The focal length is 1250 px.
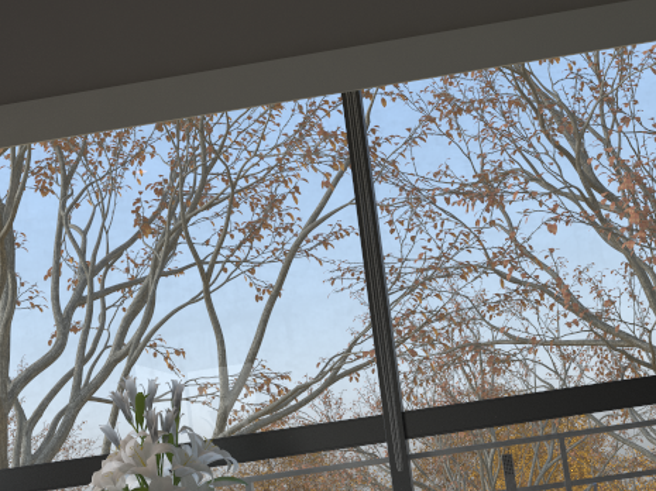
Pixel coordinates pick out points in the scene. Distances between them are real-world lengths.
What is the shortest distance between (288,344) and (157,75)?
205cm

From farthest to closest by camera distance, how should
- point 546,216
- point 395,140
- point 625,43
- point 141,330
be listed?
point 141,330 > point 395,140 > point 546,216 > point 625,43

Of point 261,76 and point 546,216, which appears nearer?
point 261,76

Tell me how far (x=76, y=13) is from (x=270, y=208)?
13.0 m

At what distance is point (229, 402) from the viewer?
1665 cm

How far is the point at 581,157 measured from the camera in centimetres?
1770

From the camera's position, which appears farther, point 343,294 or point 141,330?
point 141,330

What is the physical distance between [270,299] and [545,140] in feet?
32.6

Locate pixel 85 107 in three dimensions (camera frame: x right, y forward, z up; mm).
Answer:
(-830, 4458, 470)

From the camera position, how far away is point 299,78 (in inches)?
171

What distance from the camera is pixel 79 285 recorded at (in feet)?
62.6

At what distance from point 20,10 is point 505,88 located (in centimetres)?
267

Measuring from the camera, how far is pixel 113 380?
648 centimetres

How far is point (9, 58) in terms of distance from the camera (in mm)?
4557

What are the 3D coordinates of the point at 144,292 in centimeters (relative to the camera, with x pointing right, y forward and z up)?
(-254, 1776, -67)

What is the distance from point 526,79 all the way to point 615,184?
36.7 feet

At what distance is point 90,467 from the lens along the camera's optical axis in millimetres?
4258

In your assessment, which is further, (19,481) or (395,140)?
(395,140)

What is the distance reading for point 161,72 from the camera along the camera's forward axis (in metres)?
4.44

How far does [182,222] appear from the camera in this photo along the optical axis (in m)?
16.4

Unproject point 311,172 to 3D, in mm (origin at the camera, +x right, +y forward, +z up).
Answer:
(-81, 6442, 367)

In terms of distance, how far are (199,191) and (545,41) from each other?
1451 cm

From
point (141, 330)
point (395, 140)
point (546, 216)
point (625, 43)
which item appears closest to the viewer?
point (625, 43)
